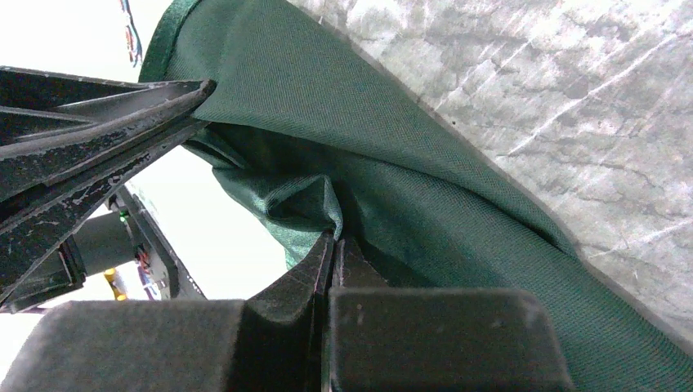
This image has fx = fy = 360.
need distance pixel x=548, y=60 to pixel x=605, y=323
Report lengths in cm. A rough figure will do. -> 7 cm
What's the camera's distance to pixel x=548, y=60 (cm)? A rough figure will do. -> 9 cm
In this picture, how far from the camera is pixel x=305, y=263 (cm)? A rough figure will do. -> 10 cm
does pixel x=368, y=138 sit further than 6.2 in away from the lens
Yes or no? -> no
